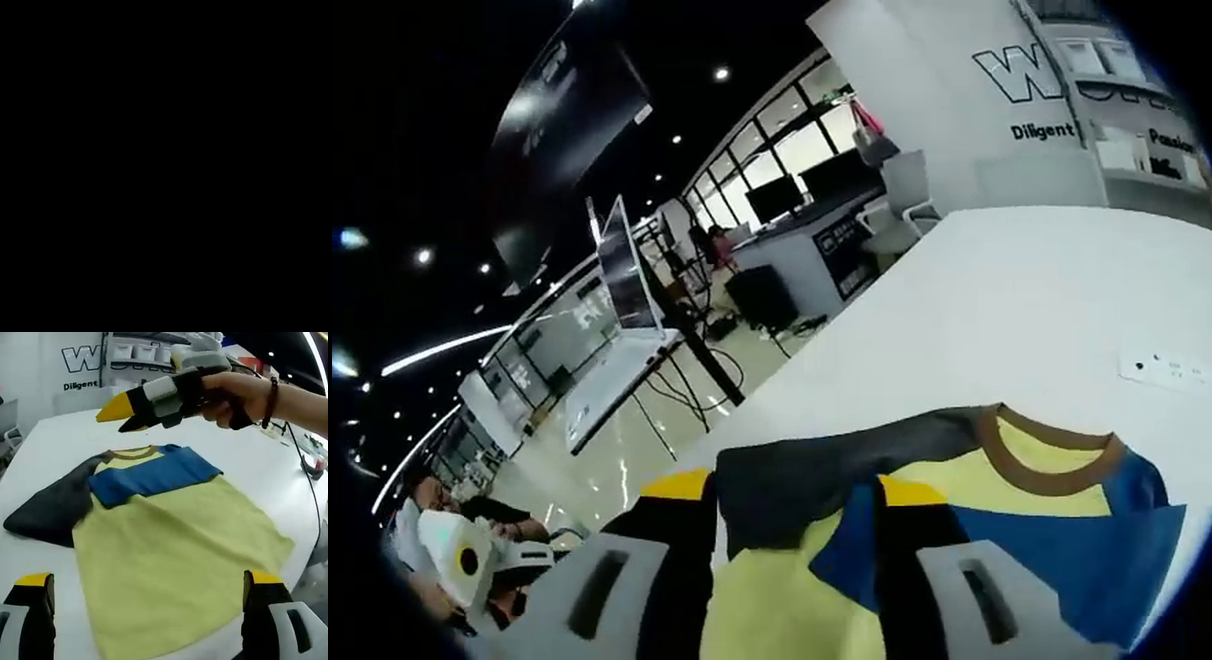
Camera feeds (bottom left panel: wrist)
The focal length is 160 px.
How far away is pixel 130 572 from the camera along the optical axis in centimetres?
17.9

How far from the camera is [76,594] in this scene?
0.14 meters

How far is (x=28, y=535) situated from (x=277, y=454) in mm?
1071

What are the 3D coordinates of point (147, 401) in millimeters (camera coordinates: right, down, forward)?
(-16, -104, 155)

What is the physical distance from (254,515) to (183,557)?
192mm

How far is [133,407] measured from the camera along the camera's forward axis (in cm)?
15.8

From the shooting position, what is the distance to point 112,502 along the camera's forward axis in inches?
10.05

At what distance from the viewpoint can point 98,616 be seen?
12.9 centimetres

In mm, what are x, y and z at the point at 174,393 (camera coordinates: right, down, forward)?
(14, -112, 150)

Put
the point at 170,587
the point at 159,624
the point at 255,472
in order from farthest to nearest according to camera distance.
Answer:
the point at 255,472, the point at 170,587, the point at 159,624

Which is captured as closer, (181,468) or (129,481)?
(129,481)

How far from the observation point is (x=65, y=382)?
5.276 feet

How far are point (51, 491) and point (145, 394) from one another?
0.765 ft

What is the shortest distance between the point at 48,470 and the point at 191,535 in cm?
35.4

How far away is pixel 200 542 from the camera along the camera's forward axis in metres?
0.23

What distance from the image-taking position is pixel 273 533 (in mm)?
264

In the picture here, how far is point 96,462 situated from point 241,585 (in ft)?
1.17

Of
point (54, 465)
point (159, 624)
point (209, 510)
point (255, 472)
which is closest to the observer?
point (159, 624)

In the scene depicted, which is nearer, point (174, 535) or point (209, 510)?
point (174, 535)

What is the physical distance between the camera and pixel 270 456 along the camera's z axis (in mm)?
641

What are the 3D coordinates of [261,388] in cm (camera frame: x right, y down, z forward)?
(11.4, -12.1, 12.5)

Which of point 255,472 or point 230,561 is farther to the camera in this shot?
point 255,472

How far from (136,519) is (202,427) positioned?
2.209 feet
